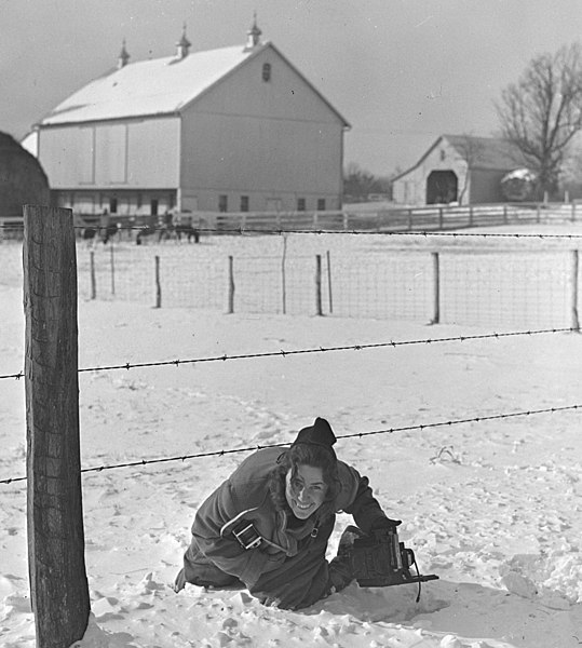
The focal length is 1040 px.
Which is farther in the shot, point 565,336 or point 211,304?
point 211,304

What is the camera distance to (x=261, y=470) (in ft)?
14.1

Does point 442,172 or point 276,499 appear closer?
point 276,499

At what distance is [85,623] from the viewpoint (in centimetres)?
402

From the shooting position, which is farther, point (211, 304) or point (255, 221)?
point (255, 221)

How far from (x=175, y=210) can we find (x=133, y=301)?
90.2 ft

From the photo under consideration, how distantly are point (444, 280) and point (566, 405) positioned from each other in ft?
39.2

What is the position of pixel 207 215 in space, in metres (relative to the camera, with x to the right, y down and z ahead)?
(-3.36, -4.38, 41.91)

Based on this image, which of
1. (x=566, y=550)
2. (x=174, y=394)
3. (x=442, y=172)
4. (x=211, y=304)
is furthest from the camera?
(x=442, y=172)

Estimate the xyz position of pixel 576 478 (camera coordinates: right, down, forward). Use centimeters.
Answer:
(179, 97, 652)

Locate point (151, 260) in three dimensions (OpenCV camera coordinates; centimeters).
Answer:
(-370, -168, 2756)

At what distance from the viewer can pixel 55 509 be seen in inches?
153

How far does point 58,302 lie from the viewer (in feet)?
12.6

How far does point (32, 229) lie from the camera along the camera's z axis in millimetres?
3809

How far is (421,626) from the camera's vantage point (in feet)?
13.8

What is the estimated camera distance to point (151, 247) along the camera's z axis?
32.2 metres

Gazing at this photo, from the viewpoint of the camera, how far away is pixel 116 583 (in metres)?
4.69

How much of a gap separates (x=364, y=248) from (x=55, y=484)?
977 inches

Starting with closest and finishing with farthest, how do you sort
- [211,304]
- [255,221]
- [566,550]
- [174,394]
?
[566,550], [174,394], [211,304], [255,221]

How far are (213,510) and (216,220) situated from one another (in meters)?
37.9

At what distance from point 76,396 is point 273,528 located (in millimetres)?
988

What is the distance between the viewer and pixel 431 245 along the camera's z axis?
99.0 feet

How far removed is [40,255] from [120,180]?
44602 millimetres
